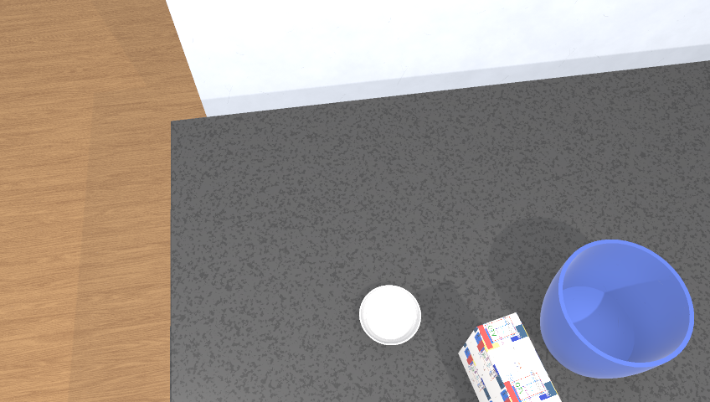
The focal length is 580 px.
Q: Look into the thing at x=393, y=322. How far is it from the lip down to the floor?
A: 0.8 centimetres
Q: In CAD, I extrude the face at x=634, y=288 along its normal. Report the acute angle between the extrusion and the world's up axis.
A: 82 deg
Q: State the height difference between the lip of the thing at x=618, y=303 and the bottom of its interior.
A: 8.9 centimetres
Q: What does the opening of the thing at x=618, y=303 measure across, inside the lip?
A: 11.0 centimetres
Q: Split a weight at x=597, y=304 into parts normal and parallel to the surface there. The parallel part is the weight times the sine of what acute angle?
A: 0 deg
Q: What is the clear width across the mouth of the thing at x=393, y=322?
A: 6.0 centimetres
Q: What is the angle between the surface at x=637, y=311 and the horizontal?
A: 78 deg
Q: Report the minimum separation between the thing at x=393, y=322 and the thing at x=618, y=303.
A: 11.8 centimetres
